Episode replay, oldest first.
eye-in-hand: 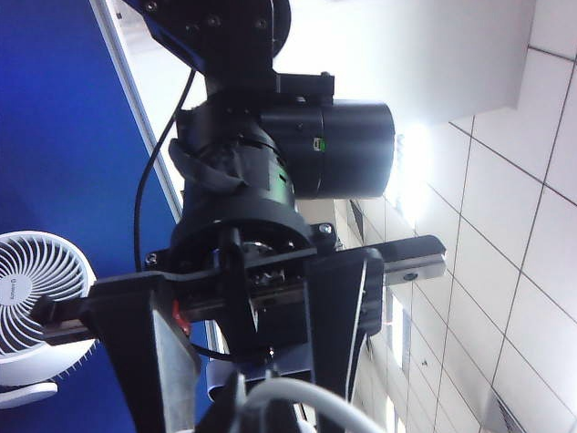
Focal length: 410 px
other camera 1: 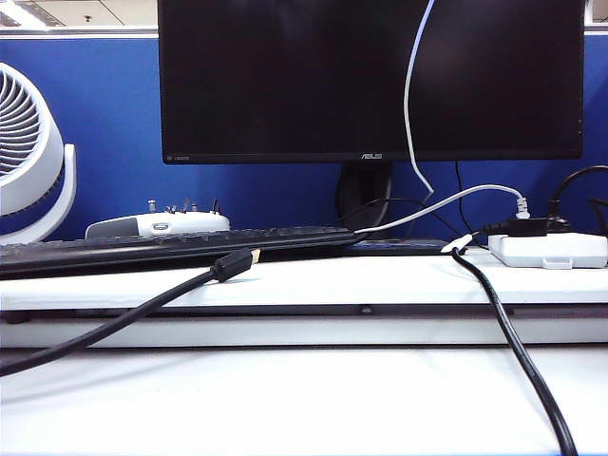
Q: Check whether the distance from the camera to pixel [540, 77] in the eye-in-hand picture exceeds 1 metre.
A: Yes.
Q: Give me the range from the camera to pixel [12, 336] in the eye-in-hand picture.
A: 0.54 metres.
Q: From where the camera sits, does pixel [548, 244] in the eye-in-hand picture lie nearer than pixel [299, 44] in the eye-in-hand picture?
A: No.
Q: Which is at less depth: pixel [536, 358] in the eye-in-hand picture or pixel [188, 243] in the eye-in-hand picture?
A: Pixel [188, 243] in the eye-in-hand picture.
